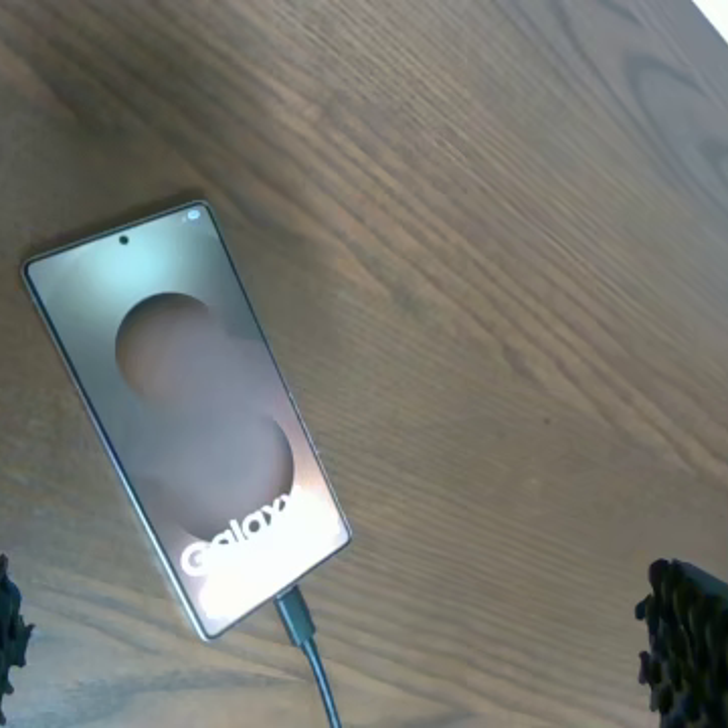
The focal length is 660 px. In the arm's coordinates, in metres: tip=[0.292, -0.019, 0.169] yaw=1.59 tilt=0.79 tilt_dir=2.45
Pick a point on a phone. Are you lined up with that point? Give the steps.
Phone: at (138, 292)
Going straight down, the gripper lands at: (72, 498)
Offset right in the image ≈ 0.018 m
Offset up in the image ≈ 0.079 m
Image right, in the arm's axes = (cos(yaw), sin(yaw)) = (cos(1.59), sin(1.59)) = (-0.019, 1.000)
Image up, in the arm's axes = (-sin(yaw), cos(yaw)) = (-1.000, -0.019)
Move = offset right × image right + offset up × image up = 0.018 × (-0.019, 1.000) + 0.079 × (-1.000, -0.019) = (-0.079, 0.016) m
Goal = tip + move = (0.292, -0.019) + (-0.079, 0.016) = (0.213, -0.003) m
Length of the move = √((-0.079)² + 0.016²) = 0.081 m
Lined up (within 0.02 m)? 0.081 ≥ 0.02, so no
